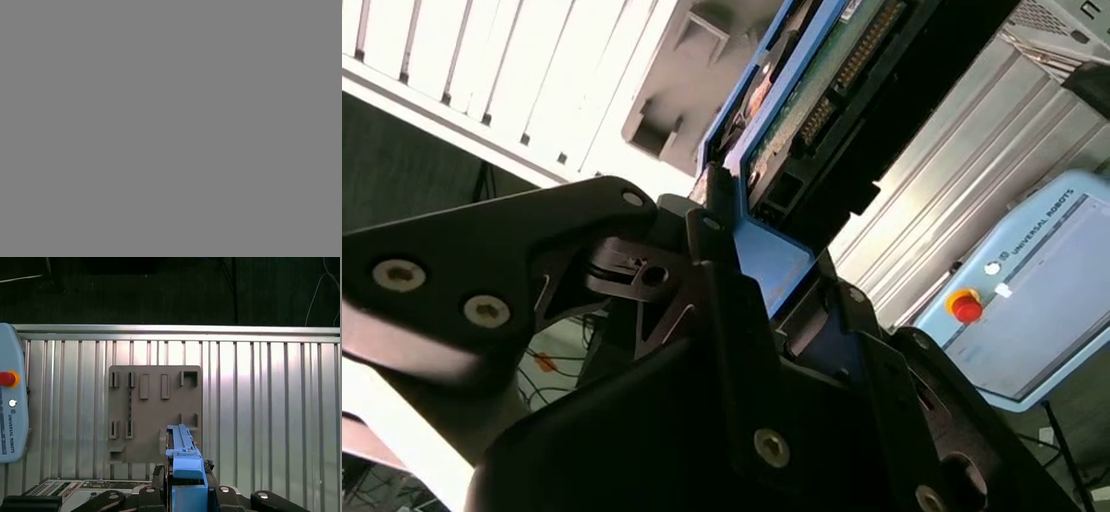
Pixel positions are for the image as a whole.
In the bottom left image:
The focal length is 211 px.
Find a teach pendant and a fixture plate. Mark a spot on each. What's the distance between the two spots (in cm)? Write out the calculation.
Teach pendant: pixel (11, 410), depth ≈ 43.4 cm
Fixture plate: pixel (154, 410), depth ≈ 46.5 cm
Offset in the image plane ≈ 29.6 cm
Depth offset = 46.5 − 43.4 = 3.1 cm
Total distance = √(offset in the image plane² + depth offset²) = √(29.6² + 3.1²) = 29.8 cm
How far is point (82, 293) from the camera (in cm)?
131.4
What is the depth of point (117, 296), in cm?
131.2
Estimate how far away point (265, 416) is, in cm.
47.8
